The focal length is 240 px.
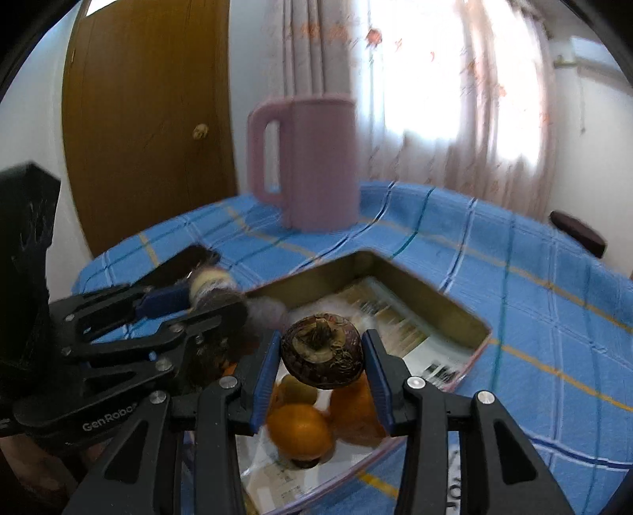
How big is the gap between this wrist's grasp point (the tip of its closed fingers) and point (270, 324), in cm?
4.5

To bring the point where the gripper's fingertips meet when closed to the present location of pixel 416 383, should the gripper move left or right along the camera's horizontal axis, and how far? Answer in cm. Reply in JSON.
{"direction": "right", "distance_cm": 3.3}

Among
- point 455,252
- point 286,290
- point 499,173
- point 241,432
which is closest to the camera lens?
point 241,432

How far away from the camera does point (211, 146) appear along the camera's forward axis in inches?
33.06

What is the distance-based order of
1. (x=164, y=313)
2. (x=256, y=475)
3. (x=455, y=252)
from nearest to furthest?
1. (x=256, y=475)
2. (x=164, y=313)
3. (x=455, y=252)

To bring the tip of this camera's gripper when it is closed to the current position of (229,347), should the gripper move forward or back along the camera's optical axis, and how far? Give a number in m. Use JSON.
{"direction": "forward", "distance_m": 0.023}

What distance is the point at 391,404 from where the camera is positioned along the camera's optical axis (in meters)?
0.069

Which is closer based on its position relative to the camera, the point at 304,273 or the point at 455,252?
the point at 304,273

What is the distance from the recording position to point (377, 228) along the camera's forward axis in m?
0.387

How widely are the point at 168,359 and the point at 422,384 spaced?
0.320 feet

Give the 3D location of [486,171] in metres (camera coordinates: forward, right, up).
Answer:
(1.134, 1.026, 0.622)

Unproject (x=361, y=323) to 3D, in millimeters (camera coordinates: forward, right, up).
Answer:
(215, 39, -46)

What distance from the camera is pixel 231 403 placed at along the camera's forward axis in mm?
69

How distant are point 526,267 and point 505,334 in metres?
0.153

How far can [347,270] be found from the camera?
24.1 centimetres

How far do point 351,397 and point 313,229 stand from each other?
29.5cm

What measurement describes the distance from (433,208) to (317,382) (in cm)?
35.7

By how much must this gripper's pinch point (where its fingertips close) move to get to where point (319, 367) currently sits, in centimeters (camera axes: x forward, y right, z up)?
(-2.7, -0.1, -0.6)

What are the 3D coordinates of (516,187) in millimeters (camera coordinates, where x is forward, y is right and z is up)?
(1330, 1531, 663)

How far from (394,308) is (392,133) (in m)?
1.002

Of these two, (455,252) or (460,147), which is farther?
(460,147)

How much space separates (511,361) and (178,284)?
0.278 m

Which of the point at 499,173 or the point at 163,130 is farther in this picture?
the point at 499,173

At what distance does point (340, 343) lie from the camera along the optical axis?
0.107 metres

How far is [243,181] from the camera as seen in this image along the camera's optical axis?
96.4 cm

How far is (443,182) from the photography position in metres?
1.138

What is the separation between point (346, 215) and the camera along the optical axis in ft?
1.256
